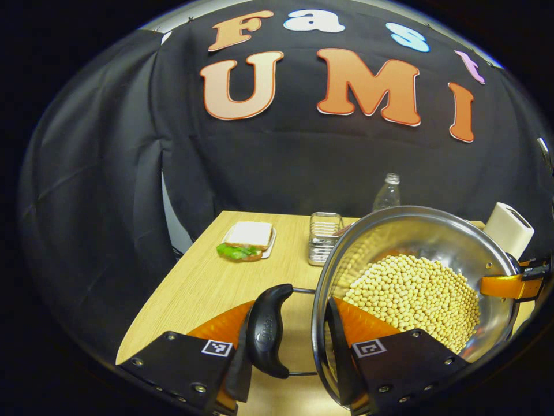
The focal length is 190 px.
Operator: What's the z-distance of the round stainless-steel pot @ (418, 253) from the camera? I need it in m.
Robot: 0.193 m.
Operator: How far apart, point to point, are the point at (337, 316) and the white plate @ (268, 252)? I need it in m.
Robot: 0.355 m.
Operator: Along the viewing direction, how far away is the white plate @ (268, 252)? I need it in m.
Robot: 0.443 m.
